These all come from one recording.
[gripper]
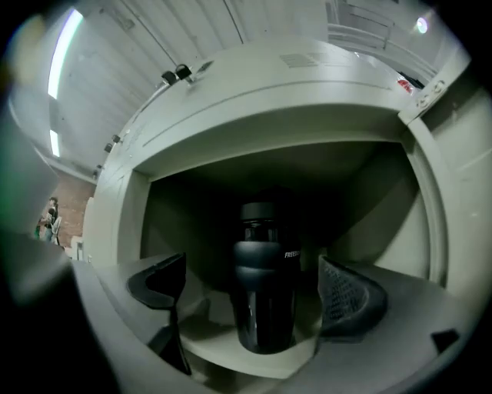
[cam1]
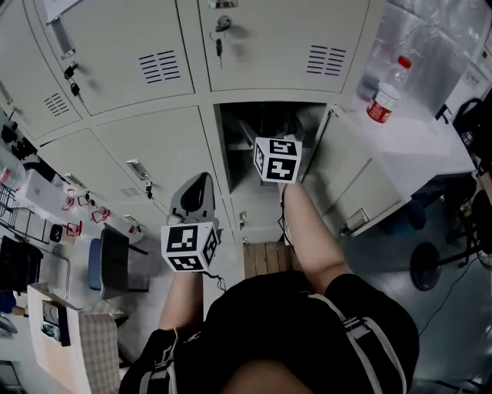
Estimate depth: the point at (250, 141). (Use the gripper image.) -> 7.4 cm
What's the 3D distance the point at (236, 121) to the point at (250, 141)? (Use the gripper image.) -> 1.6 cm
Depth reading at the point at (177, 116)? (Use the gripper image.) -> 9.8 cm
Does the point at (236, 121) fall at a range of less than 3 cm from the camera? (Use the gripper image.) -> nope
